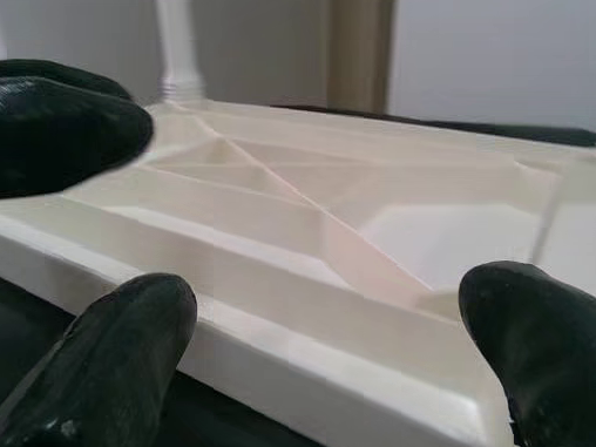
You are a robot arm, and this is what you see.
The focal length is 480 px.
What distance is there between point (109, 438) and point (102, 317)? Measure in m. Around 0.020 meters, point to point.
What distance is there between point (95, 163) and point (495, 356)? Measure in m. Around 0.084 meters, point to point.
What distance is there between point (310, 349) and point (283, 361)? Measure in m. Around 0.010 meters, point to point.
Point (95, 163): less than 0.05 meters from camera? no
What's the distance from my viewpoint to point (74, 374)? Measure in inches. About 2.4 inches from the camera.
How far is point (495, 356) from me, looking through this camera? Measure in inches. About 3.5 inches.
